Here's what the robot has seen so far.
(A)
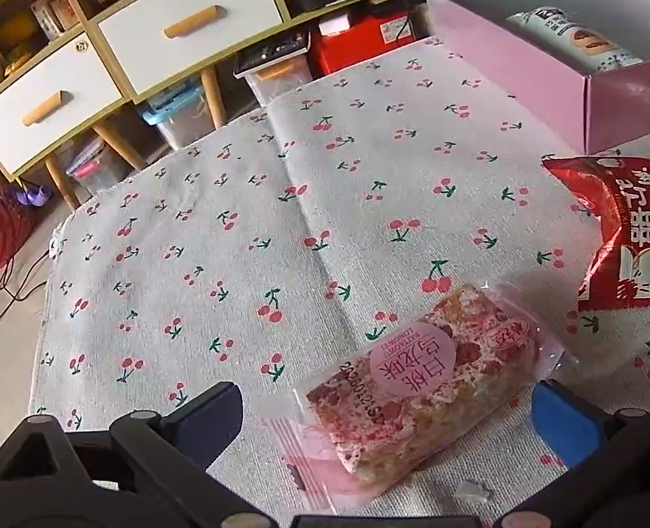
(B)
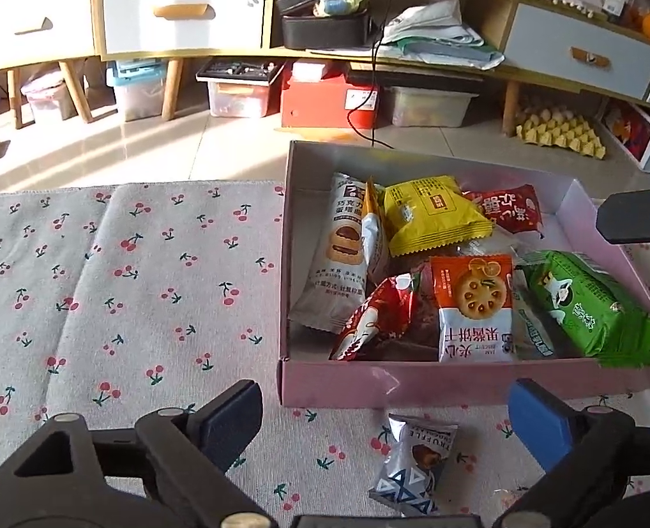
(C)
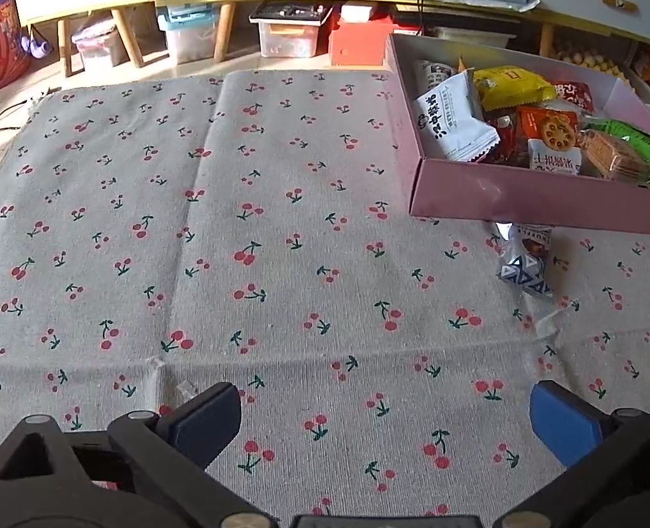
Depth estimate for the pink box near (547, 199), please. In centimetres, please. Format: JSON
{"value_cm": 27.9}
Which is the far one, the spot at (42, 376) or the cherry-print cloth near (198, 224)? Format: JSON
{"value": "cherry-print cloth near (198, 224)"}
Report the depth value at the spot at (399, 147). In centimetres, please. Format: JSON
{"value_cm": 32.4}
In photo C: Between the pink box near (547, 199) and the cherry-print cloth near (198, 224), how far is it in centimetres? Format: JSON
{"value_cm": 22.2}
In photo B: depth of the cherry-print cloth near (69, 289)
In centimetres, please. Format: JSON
{"value_cm": 28.8}
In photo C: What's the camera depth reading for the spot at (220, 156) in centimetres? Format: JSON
{"value_cm": 32.9}
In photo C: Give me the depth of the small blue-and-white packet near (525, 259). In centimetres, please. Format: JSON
{"value_cm": 25.5}
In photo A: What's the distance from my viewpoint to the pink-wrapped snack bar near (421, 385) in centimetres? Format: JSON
{"value_cm": 13.5}
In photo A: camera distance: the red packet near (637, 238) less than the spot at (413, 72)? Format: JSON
{"value": true}
